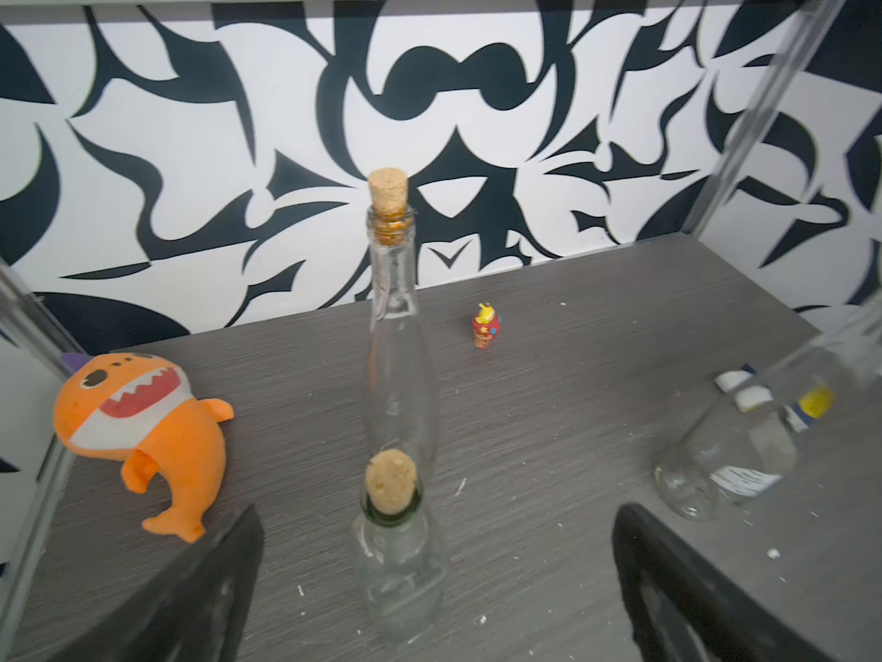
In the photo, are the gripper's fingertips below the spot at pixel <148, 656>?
no

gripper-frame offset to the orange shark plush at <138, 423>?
left: 30.5 centimetres / down: 17.9 centimetres / forward: 23.6 centimetres

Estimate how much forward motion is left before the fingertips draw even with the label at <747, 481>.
roughly 17.6 centimetres

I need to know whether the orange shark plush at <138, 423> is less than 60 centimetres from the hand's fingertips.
yes

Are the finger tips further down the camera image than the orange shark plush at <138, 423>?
yes

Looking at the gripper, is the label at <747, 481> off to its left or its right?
right

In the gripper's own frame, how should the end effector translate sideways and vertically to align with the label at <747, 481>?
right: 29.0 centimetres / down: 19.0 centimetres

